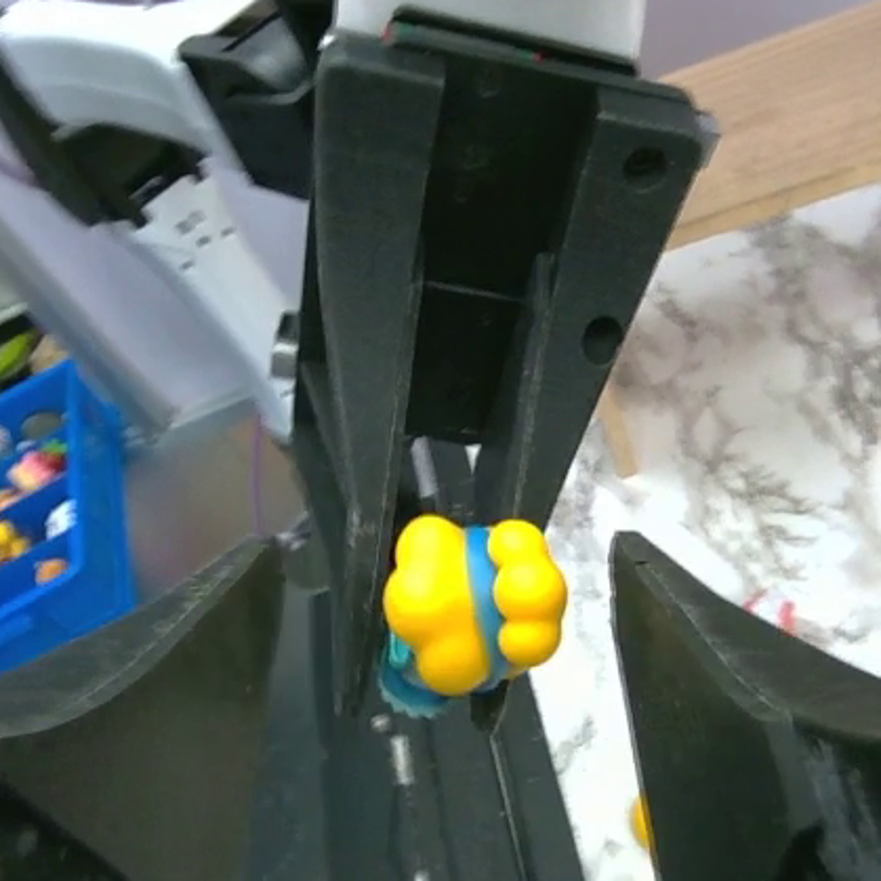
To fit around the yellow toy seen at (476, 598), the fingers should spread 28 mm.
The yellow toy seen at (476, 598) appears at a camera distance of 132 mm.
